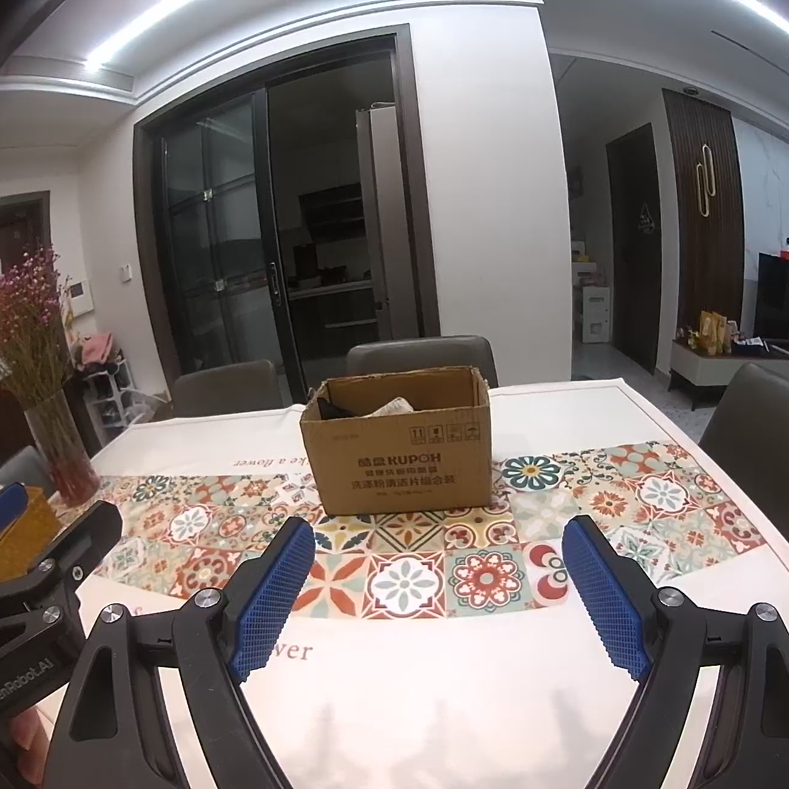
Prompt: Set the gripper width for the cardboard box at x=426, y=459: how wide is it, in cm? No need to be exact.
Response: 23 cm

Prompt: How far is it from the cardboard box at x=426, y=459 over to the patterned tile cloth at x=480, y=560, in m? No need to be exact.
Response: 0.14 m

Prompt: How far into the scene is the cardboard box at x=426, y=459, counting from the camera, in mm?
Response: 454 mm

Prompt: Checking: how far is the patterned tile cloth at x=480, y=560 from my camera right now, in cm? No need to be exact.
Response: 41 cm

